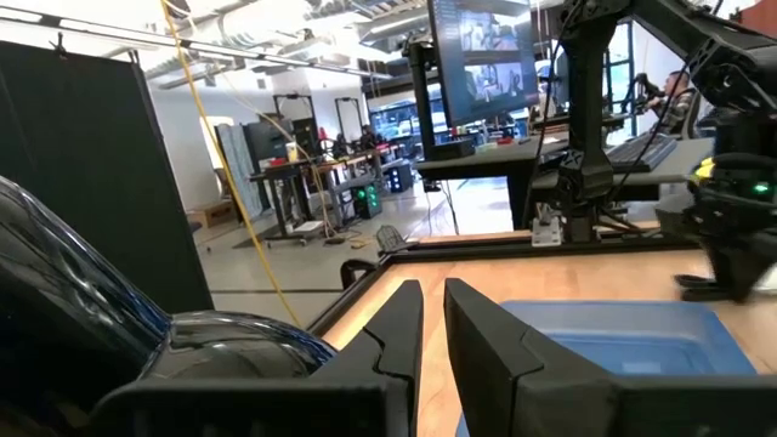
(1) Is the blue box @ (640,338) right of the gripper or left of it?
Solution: Right for the blue box @ (640,338).
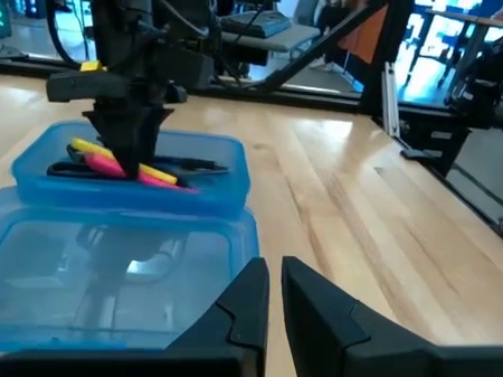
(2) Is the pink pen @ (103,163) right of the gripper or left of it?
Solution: Left for the pink pen @ (103,163).
